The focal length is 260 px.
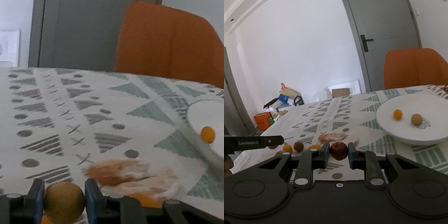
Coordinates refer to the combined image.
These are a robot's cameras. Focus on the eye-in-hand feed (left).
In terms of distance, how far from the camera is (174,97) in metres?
0.51

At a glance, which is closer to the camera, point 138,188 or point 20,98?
point 138,188

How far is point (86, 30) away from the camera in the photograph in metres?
1.70

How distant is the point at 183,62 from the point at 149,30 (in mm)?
189

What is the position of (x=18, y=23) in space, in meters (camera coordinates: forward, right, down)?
(1.532, -0.591, -0.589)

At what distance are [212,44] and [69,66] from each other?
1118mm

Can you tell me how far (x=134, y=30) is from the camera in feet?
2.53

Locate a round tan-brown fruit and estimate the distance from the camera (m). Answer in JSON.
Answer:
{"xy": [64, 203], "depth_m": 0.121}

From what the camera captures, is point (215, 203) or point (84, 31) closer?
point (215, 203)

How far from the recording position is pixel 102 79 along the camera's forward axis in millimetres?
519

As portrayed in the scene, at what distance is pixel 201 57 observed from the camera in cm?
91.3

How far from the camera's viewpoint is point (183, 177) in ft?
1.00

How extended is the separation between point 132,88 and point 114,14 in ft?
4.45

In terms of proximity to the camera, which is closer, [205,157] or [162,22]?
[205,157]

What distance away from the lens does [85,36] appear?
5.645 feet

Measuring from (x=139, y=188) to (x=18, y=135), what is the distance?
0.16 m

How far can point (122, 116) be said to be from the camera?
1.311 feet

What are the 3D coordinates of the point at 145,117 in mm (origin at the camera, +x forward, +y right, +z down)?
(413, 54, 8)
